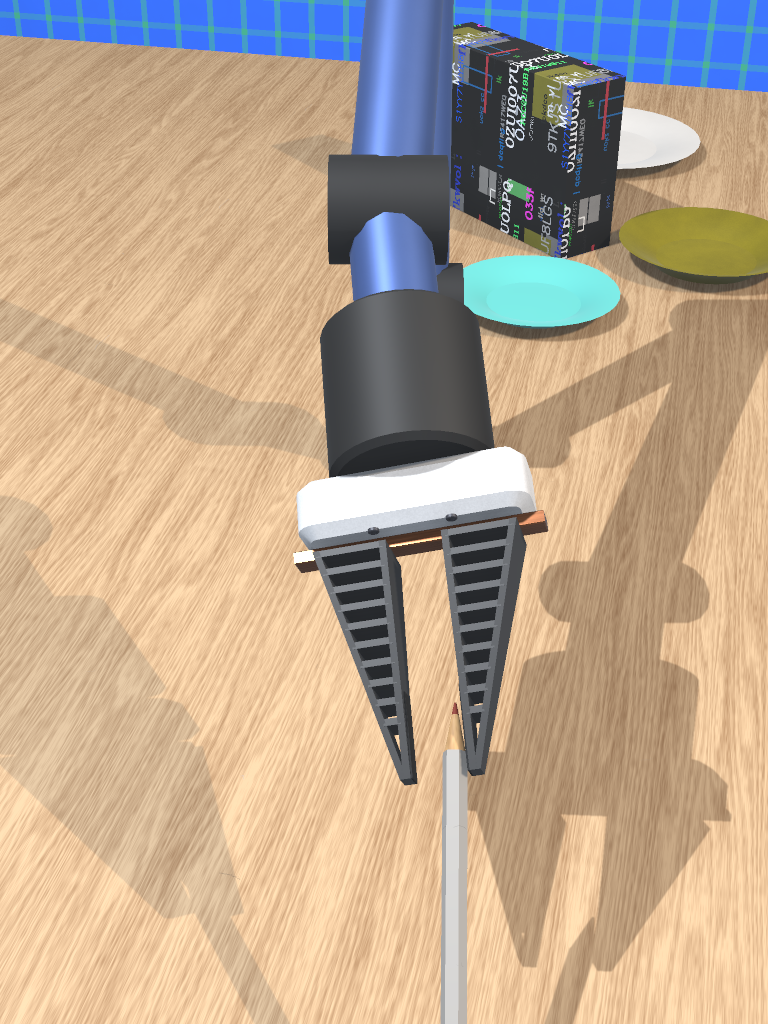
The depth of the spot at <512, 698> is 0.8 m.
Relative to the camera, the plate at <538, 291> sits at a depth of 1.2 m.
Measured point to point, the plate at <538, 291> and the spot at <469, 182> are 0.2 m apart.
The actual distance between the spot at <197, 258> and the spot at <512, 698> is close to 0.6 m.
The depth of the spot at <588, 321> is 1.2 m.
The vector from the spot at <716, 230> to the box at <534, 141> has a length of 0.2 m.
The box at <534, 141> is at a depth of 1.3 m.
The spot at <197, 258> lies at roughly 1.3 m from the camera.
